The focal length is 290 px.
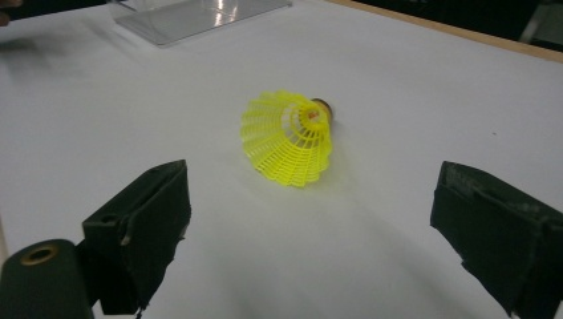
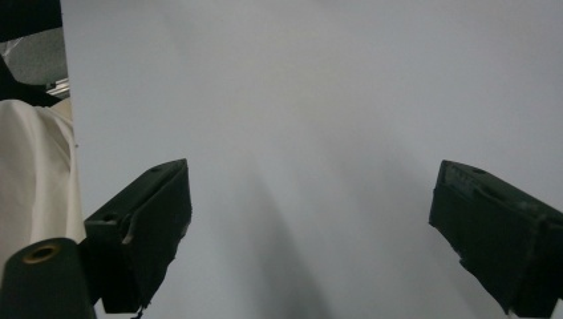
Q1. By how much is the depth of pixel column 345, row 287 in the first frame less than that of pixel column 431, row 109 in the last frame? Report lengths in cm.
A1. 5.2 centimetres

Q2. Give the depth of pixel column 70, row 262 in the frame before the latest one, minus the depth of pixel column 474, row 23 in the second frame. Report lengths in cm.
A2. -18.4 centimetres

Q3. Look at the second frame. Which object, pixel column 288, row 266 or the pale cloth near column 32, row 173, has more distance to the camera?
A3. The pale cloth near column 32, row 173

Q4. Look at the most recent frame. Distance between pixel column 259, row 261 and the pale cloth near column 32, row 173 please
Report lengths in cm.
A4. About 21.3 centimetres

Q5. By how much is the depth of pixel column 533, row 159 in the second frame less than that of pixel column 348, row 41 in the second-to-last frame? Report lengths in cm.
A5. 20.0 centimetres

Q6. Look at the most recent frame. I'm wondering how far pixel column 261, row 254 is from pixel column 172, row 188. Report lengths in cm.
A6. About 9.2 centimetres

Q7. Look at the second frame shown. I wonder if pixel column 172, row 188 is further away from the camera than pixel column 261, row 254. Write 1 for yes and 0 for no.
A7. 0

